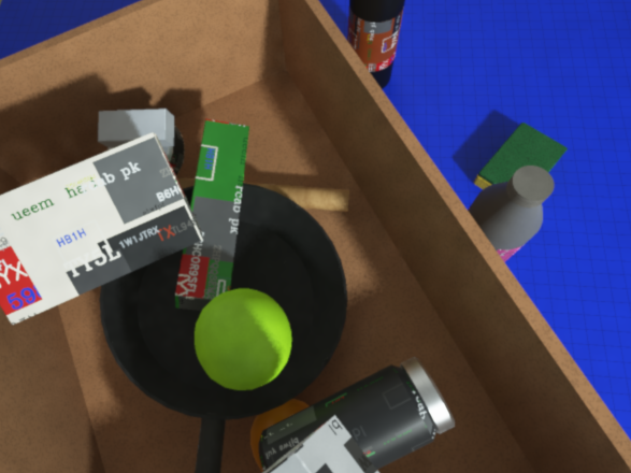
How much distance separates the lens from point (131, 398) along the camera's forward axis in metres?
0.475

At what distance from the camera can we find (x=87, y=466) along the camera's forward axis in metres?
0.421

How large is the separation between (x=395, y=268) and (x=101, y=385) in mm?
344

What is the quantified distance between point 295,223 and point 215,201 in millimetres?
102

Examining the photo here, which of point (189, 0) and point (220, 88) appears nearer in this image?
point (189, 0)

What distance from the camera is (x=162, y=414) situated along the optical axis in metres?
0.468

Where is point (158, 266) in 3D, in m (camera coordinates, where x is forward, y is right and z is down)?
(0.485, -0.169, 0.032)

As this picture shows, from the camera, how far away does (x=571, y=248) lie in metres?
0.531

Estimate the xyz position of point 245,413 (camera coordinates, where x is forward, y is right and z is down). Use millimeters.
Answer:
(407, -63, 158)

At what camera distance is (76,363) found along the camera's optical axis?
0.489 m

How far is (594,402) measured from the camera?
1.025 feet

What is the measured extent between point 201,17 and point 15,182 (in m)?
0.309

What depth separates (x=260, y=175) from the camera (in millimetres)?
571

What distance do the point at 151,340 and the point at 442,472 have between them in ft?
1.017

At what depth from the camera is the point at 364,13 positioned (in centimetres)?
50.3
